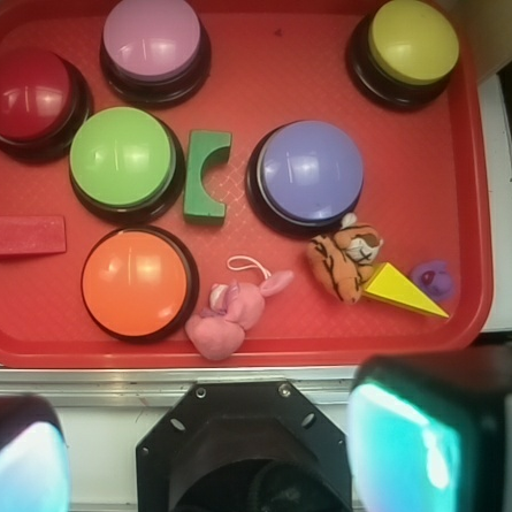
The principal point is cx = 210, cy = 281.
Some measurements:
Report x, y, z in mm for the toy, relative to the camera, with axes x right, y down, z forward. (11, 23, 249)
Locate the orange button in 3D relative to the camera. Output x, y, z in mm, where the axes are x right, y down, z forward. (-51, 1, 257)
